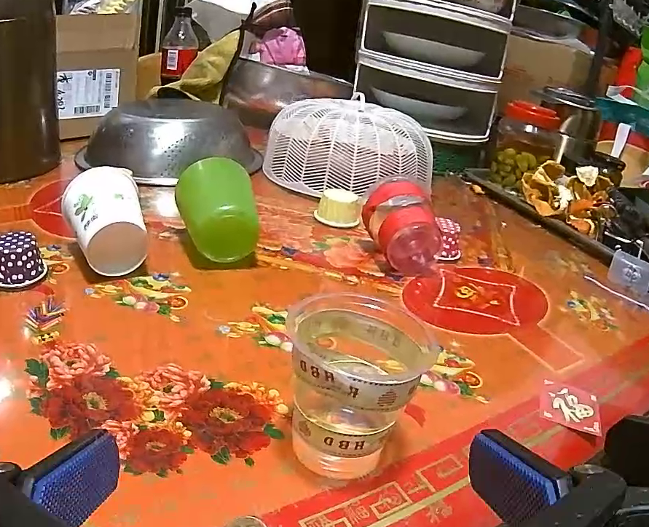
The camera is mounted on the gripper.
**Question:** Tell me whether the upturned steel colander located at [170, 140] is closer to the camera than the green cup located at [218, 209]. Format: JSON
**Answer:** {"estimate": false}

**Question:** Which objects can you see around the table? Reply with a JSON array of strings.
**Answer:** ["clear cup with printed bands", "white paper cup", "green cup", "red and clear cup", "polka-dot baking cups", "yellow baking cup", "metal colander", "white mesh cover", "drawer unit", "jar with a red lid", "bottle with a red label", "cardboard box"]

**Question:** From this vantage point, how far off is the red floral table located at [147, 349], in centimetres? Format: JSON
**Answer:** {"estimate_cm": 33.4}

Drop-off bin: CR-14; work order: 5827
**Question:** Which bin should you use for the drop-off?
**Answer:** CR-14

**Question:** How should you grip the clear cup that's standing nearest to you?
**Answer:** Gently by its sides, keeping it upright.

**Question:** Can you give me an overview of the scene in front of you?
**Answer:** I'm looking at a cluttered table with a shiny orange-red floral surface, with a clear cup standing between my gripper's fingers. Behind it are several other cups, some tipped over, and small paper baking cups. Further back are an upturned metal colander, a white mesh cover, a drawer unit and various kitchen items.

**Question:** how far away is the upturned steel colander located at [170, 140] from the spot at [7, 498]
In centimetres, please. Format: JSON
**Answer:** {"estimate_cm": 57.9}

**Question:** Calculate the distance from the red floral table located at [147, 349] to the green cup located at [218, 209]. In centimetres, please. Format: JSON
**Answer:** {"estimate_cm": 13.5}

